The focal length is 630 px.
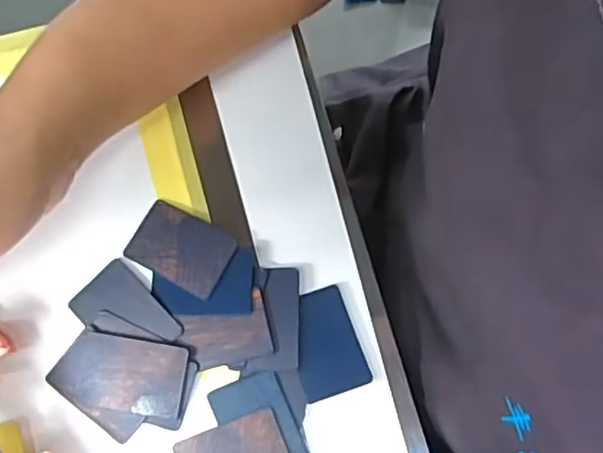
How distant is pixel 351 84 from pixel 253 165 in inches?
8.67

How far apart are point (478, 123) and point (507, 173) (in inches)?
1.01

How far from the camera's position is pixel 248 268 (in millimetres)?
314

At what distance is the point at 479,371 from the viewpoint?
0.262 meters

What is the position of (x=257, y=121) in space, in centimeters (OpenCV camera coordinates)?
(-2.4, -5.5, 34.9)

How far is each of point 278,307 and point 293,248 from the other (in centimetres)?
3.4

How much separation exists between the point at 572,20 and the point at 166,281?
206mm

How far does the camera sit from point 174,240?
31.8 centimetres

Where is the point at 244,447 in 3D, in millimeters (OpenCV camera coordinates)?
(-27, 106, 290)

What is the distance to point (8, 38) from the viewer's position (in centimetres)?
35.4

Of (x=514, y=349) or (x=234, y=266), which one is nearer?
(x=514, y=349)

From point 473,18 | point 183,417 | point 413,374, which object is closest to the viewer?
point 473,18

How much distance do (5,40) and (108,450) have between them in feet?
0.753

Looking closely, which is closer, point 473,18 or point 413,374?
point 473,18

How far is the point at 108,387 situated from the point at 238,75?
0.178 m

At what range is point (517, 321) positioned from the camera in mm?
239

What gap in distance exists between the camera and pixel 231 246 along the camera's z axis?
12.44 inches

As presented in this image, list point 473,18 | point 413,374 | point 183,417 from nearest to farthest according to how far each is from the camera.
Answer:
point 473,18 < point 183,417 < point 413,374

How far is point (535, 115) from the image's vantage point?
0.738ft

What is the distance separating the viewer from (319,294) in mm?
316

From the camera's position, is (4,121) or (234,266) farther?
(234,266)

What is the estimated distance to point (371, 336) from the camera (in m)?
0.315

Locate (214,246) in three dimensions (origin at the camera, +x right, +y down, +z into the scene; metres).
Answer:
(-0.044, 0.011, 0.316)
